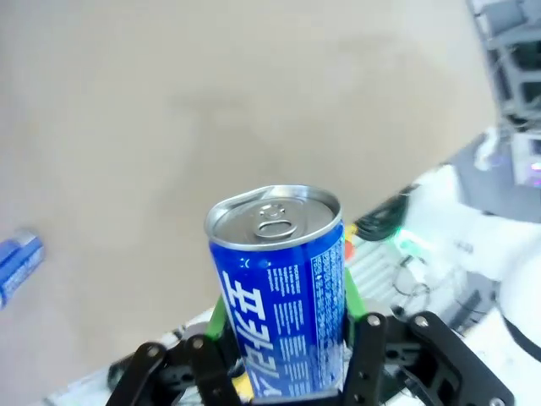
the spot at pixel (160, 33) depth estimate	292 millimetres.
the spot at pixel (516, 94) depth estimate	1526 millimetres.
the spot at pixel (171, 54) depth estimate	302 millimetres.
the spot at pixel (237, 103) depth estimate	340 millimetres.
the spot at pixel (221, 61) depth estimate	321 millimetres.
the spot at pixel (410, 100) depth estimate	406 millimetres.
